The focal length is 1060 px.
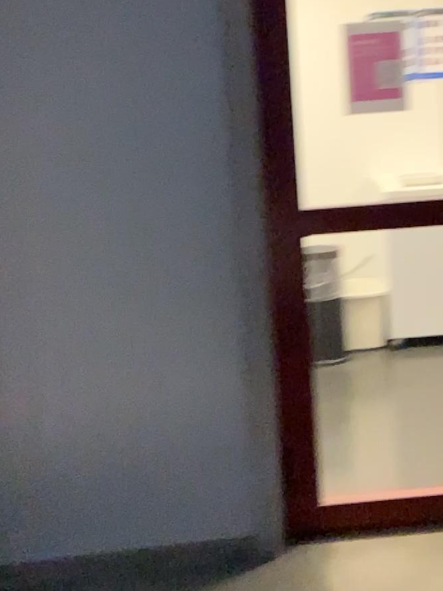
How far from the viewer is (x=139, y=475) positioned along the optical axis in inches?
136

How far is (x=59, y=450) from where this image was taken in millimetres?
3432

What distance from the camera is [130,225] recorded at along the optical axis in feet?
10.8

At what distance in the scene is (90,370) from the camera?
338 centimetres

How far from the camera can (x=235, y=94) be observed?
3.22 meters

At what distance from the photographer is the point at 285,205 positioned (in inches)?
133

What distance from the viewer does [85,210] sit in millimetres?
3277

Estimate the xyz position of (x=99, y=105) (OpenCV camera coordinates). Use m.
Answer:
(-0.37, -0.58, 3.21)

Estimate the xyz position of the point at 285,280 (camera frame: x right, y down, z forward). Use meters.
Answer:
(0.21, -0.05, 3.41)

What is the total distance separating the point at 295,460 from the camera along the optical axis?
3549 millimetres

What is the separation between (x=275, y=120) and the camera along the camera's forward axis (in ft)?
10.8
